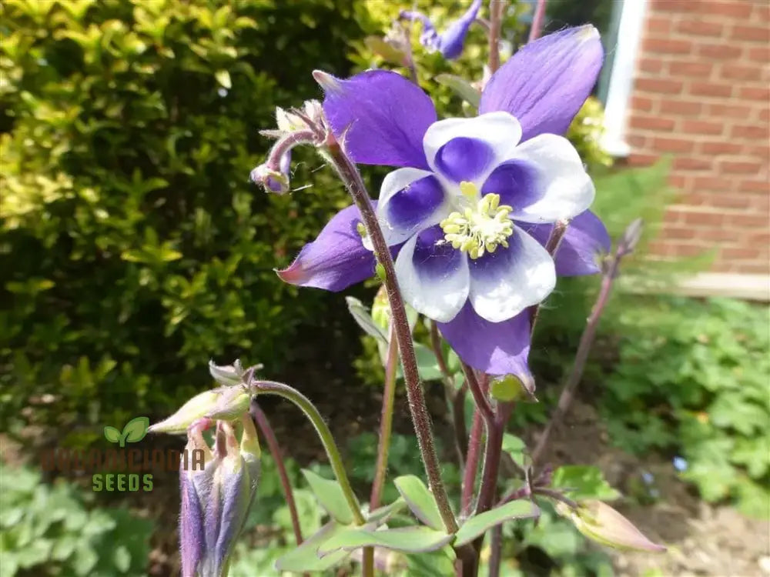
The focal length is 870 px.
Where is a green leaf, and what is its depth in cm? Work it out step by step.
Pixel: (389, 539)
Endpoints: (321, 545), (450, 538)
Apparent size = √((450 - 321)² + (545 - 538)²) = 129 px
True size ≈ 2.8 cm
Distance from the camera = focal length × true size / apparent size = 870 × 2.8 / 129 = 18.9 cm
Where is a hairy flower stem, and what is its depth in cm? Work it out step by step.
Pixel: (398, 327)
Endpoints: (330, 136), (453, 530)
Apparent size = √((453 - 330)² + (530 - 136)²) = 413 px
True size ≈ 8.1 cm
Distance from the camera = focal length × true size / apparent size = 870 × 8.1 / 413 = 17.1 cm
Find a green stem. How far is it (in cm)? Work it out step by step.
Pixel: (386, 423)
Endpoints: (373, 509), (392, 331)
Apparent size = √((392 - 373)² + (509 - 331)²) = 179 px
True size ≈ 4.8 cm
Distance from the camera = focal length × true size / apparent size = 870 × 4.8 / 179 = 23.3 cm
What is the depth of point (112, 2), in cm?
34.8
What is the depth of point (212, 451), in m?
0.18
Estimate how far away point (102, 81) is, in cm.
34.6
